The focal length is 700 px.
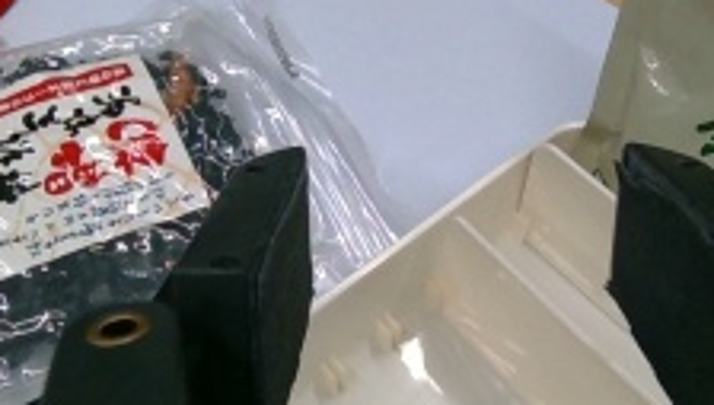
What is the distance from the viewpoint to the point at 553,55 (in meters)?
0.362

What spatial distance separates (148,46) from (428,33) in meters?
0.144

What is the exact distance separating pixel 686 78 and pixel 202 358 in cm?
20.3

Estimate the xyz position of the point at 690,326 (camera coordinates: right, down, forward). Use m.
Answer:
(0.038, 0.014, 0.079)

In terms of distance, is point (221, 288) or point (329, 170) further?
point (329, 170)

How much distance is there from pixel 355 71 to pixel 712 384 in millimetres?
295

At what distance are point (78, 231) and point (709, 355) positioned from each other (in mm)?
242

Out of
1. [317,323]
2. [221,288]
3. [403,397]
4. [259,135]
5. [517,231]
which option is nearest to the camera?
[221,288]

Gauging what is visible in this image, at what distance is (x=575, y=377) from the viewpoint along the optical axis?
0.215 meters

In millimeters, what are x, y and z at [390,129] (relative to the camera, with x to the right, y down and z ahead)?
(16, -35, 331)

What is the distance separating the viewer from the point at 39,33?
36.7 centimetres

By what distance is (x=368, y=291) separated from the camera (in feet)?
0.767

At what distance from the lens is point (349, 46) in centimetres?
36.4

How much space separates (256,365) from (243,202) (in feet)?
0.072

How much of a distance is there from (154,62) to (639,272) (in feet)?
0.939

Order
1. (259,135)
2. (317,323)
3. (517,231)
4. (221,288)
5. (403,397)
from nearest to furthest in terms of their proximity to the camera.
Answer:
(221,288) → (317,323) → (403,397) → (517,231) → (259,135)

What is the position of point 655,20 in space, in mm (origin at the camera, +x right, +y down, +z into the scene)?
(99, -60, 221)

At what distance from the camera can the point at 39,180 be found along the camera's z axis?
0.282 m

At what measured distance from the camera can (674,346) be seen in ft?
0.272

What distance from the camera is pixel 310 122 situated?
320 mm

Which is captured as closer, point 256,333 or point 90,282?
point 256,333

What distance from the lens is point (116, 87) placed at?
316mm

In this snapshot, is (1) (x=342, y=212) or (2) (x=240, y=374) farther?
(1) (x=342, y=212)
